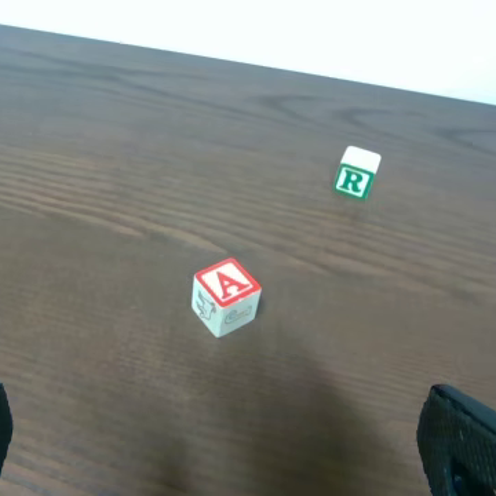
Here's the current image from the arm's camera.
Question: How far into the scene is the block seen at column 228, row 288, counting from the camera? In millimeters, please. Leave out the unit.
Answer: 262

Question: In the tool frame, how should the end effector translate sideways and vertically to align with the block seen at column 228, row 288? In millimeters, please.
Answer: 10 right; 64 down

